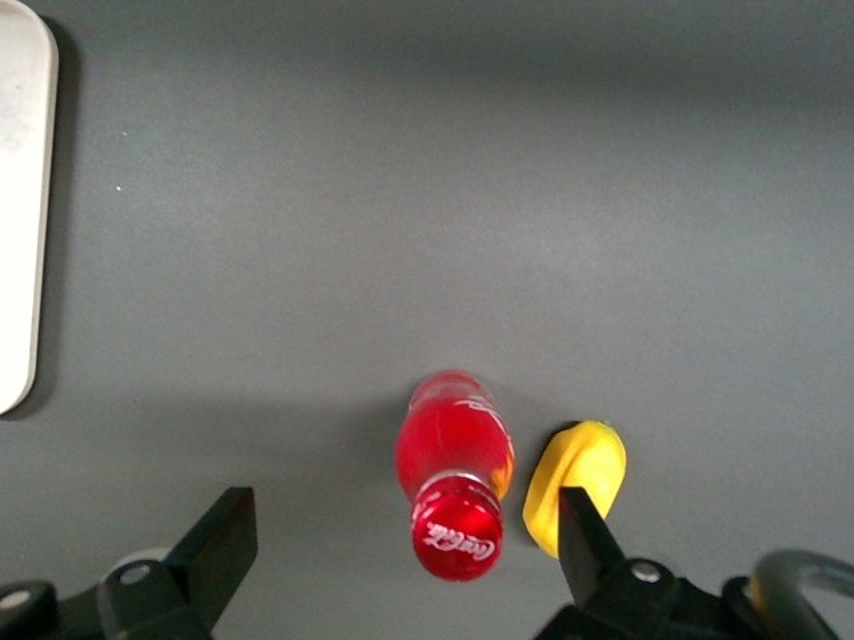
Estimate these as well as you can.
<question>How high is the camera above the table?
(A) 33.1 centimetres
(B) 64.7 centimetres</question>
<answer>(A)</answer>
